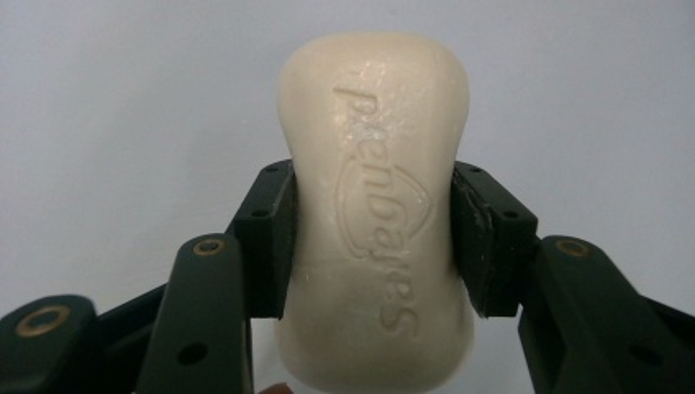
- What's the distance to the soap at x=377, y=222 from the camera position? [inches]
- 3.0 inches
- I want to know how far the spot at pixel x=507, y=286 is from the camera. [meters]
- 0.074 meters
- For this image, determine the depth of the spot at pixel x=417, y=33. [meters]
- 0.161 meters
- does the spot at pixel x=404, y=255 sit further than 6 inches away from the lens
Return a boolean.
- false
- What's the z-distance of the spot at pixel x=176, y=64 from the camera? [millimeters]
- 153 millimeters
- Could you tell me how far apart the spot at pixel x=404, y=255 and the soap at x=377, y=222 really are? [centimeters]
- 0.9 centimeters
